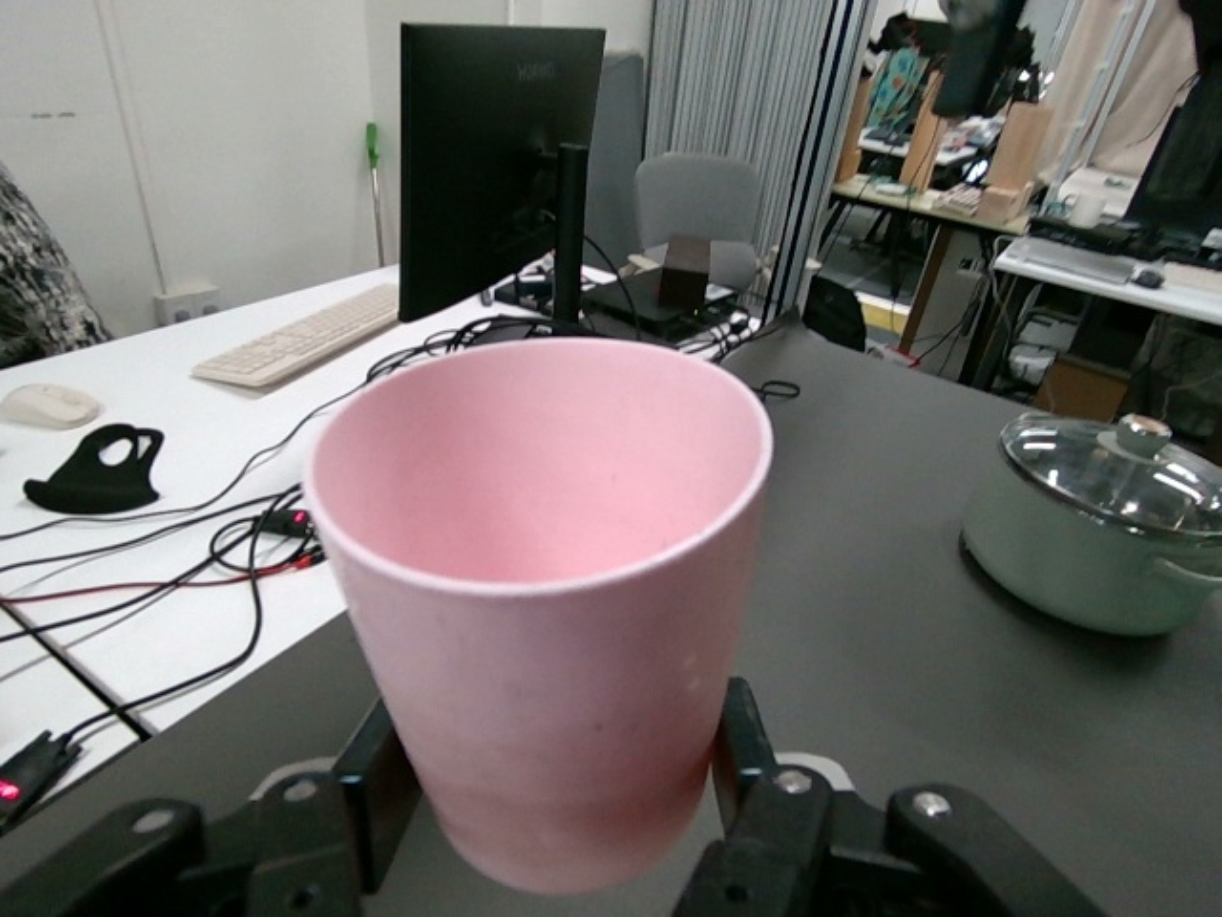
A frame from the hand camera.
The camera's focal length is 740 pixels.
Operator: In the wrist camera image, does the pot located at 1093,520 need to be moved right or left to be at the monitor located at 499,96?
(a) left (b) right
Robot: a
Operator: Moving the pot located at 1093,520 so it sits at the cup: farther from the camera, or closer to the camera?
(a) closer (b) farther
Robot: a
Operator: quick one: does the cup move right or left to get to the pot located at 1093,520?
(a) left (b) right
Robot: b
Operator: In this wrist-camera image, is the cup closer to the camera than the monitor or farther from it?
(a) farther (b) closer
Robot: b
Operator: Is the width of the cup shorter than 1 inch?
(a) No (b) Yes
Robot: a
